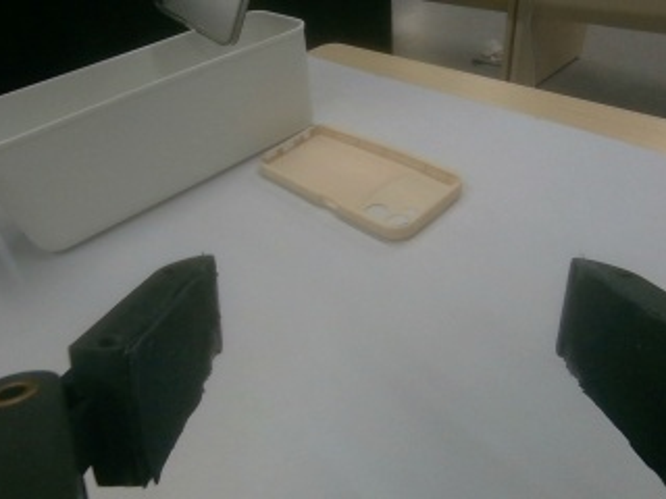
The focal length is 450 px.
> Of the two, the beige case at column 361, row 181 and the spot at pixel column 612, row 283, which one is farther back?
beige case at column 361, row 181
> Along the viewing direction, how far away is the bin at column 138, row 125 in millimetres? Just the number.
339
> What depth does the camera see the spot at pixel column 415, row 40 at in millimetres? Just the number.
2485
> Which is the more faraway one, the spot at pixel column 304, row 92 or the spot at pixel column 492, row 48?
spot at pixel column 492, row 48
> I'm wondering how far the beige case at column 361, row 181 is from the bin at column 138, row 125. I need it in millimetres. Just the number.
173
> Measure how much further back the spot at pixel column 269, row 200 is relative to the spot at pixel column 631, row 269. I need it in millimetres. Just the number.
105
